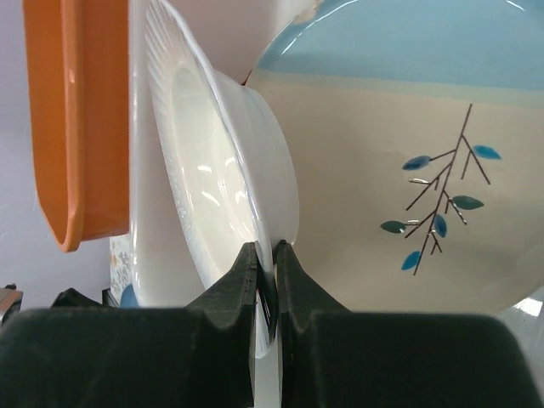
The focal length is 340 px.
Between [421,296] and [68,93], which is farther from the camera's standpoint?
[68,93]

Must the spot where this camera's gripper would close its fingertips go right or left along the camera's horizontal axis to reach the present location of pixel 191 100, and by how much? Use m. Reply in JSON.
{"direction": "left", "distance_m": 0.047}

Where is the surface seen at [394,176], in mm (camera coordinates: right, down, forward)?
(68, -17, 185)

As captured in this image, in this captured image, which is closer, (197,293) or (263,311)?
(263,311)

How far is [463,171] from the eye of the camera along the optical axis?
16.5 centimetres

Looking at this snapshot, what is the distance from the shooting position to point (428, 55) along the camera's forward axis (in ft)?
0.572

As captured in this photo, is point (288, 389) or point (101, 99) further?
point (101, 99)

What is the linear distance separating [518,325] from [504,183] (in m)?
0.085

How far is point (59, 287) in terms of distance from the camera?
0.824 m

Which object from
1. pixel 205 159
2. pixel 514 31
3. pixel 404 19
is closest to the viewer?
pixel 514 31

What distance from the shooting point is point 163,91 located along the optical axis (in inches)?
8.28

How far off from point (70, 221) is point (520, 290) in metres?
0.320

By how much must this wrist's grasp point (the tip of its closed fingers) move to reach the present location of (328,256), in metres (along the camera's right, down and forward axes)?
(0.036, 0.010, 0.055)

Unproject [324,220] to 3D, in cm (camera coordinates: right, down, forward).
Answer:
(3.2, 0.8, 20.7)

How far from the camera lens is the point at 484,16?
0.526 feet

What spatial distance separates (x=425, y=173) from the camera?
0.176 metres

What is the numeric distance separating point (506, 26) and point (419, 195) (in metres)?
0.087

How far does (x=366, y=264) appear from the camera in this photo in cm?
19.2

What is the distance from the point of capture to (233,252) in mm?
206

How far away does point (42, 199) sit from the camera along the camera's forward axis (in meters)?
0.448

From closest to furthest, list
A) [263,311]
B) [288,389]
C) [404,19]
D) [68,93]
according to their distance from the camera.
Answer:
[288,389]
[263,311]
[404,19]
[68,93]

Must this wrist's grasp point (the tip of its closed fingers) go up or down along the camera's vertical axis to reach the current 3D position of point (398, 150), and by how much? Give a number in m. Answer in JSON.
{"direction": "up", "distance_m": 0.051}

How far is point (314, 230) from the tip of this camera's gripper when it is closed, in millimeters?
67

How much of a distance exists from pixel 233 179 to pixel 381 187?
0.288 ft

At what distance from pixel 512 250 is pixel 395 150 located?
74mm

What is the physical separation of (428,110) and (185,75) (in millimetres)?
135

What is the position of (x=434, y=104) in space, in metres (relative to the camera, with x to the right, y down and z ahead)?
(0.085, -0.054, 0.173)
